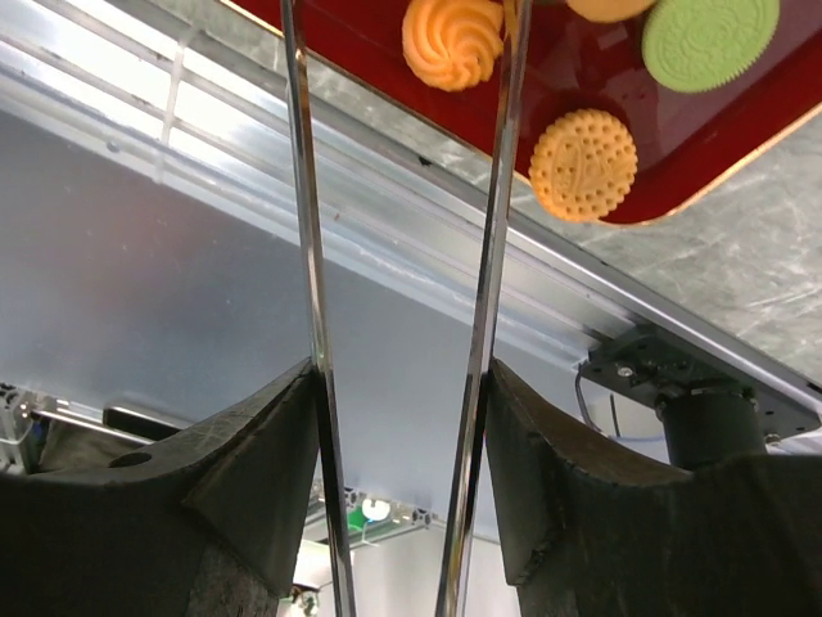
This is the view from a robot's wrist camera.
[request] Please work out how wide the dotted orange cookie located at x=585, y=162 is. Answer in inches. Just the number.
[reply] 1.9
[request] Tell me how far it is between the orange swirl cookie located at x=454, y=39 and the green cookie located at x=710, y=39. Answer in inches. Just the number.
[reply] 3.7
[request] What's the distance to the dotted orange cookie located at x=585, y=162 from the camera position in inches? Just the number.
[reply] 8.6
[request] How far back from the lens is the orange swirl cookie located at x=454, y=39 in inches? Just the number.
[reply] 7.6
